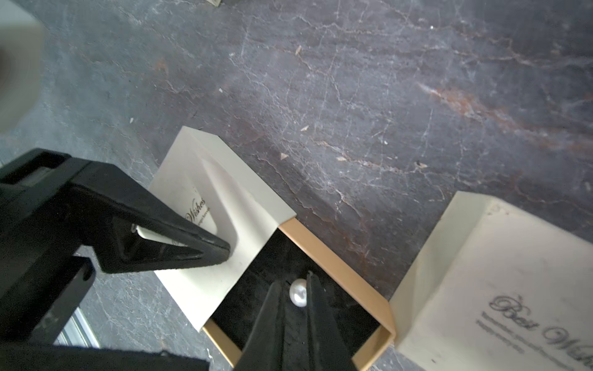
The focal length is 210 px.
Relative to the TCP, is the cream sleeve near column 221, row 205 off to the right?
No.
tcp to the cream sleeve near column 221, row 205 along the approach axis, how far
4.7 centimetres.
